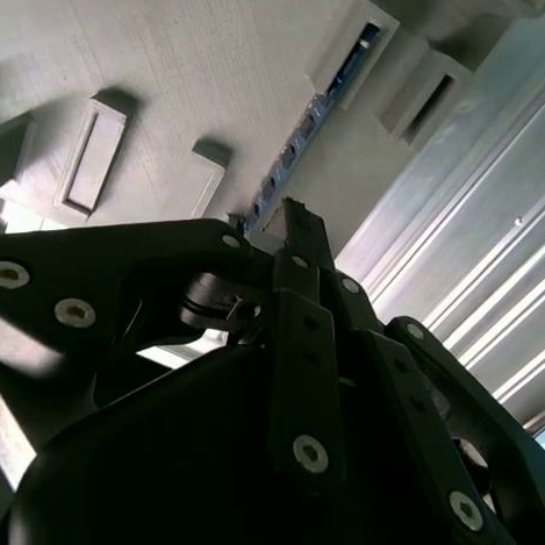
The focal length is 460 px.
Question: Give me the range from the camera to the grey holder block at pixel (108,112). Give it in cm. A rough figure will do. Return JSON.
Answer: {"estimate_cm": 19}

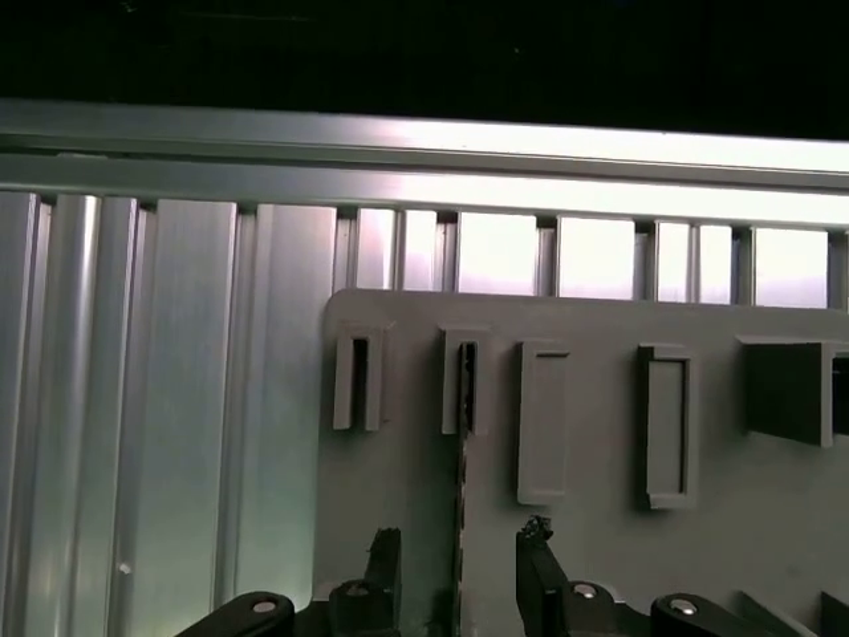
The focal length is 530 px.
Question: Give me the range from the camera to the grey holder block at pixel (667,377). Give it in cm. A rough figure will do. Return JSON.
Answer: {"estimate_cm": 19}

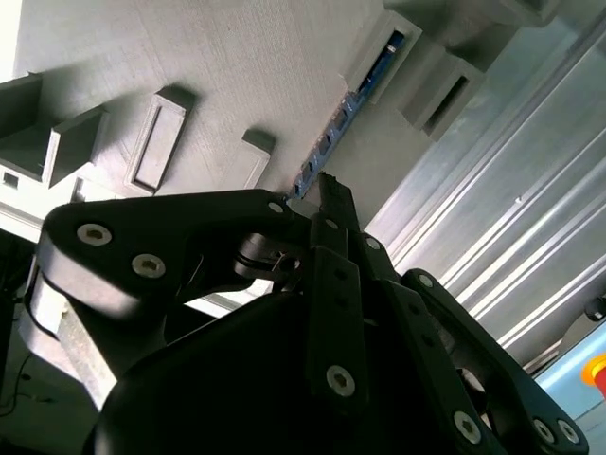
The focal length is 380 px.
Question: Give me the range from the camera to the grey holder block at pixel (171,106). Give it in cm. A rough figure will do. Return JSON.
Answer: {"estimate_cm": 18}

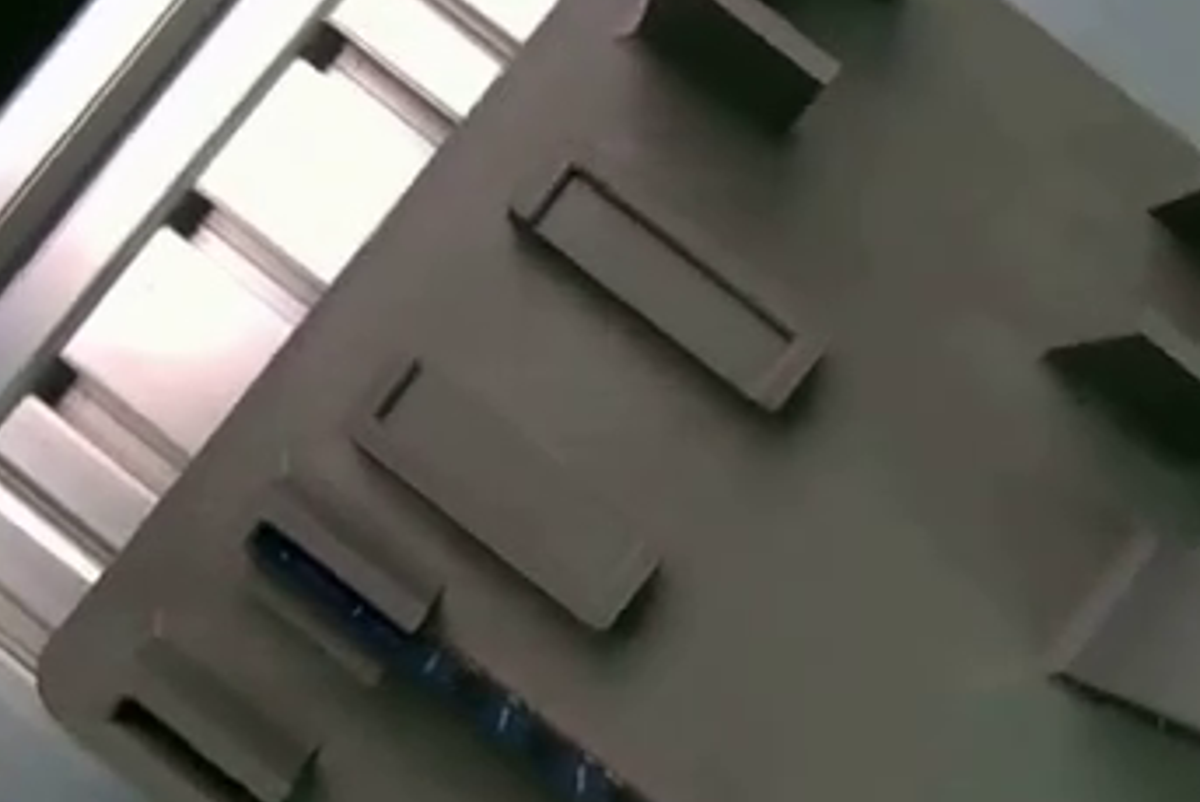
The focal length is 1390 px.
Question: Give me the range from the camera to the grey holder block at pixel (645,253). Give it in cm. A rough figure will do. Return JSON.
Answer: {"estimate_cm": 24}

